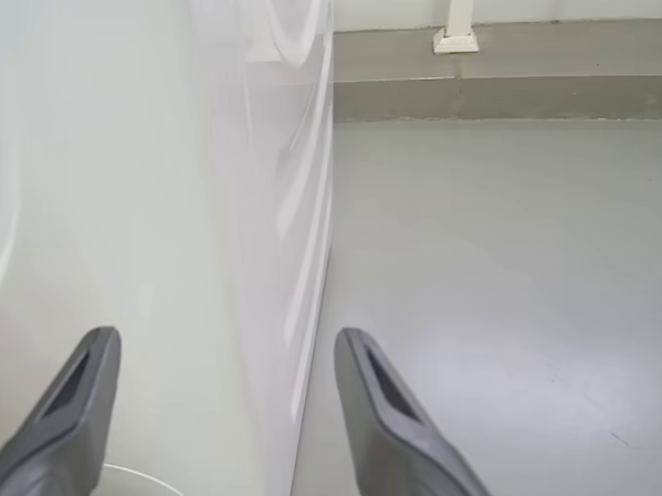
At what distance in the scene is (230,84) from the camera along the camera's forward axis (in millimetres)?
189

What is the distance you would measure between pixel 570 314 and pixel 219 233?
20.53 inches

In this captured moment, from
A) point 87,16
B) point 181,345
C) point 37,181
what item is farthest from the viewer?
point 181,345

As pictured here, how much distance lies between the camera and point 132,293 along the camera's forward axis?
22.5 centimetres

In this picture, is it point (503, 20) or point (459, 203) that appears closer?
point (459, 203)

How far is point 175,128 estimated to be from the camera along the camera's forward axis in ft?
0.564

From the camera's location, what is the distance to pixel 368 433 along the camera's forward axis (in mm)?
85

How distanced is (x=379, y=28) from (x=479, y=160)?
33.3 cm

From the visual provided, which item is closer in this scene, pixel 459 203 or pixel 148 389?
pixel 148 389

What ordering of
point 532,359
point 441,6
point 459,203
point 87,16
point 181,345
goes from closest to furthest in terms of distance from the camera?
point 87,16 < point 181,345 < point 532,359 < point 459,203 < point 441,6

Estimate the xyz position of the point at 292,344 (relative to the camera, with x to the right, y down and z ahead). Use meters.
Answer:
(-0.028, 0.069, 0.388)

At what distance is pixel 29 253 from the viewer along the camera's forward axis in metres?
0.213

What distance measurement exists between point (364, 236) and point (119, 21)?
580mm

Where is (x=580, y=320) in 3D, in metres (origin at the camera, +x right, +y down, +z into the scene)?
(0.251, 0.076, 0.624)

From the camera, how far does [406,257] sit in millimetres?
695

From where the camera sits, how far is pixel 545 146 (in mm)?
862

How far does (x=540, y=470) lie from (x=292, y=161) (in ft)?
1.146

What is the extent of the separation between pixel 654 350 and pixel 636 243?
0.161m

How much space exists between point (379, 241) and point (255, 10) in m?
0.516

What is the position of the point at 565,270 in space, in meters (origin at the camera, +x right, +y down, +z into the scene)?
(0.257, 0.026, 0.680)

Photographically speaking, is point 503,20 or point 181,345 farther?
point 503,20

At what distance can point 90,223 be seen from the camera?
0.657 feet

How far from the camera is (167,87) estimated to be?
0.533ft
